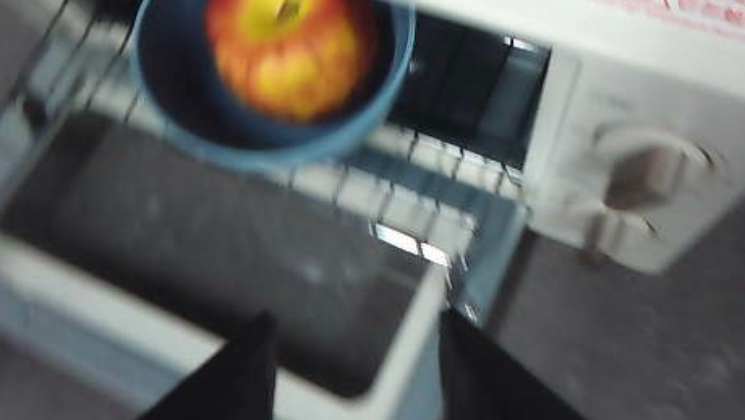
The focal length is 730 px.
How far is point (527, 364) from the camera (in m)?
0.364
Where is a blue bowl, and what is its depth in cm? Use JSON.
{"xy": [209, 122], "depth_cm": 31.2}
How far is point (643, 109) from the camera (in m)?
0.213
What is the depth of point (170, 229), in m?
0.415
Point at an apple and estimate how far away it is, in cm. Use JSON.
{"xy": [293, 39], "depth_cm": 27.8}
